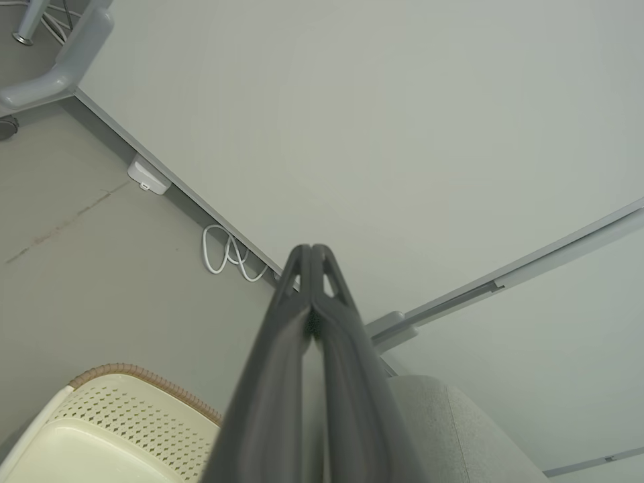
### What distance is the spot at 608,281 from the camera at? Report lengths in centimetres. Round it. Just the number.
81

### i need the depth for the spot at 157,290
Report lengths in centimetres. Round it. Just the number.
64

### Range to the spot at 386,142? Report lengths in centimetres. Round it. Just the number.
66

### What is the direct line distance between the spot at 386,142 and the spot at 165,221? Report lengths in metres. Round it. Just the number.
0.52

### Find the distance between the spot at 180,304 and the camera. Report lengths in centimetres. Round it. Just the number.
66

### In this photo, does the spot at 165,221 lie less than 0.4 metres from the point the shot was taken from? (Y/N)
N

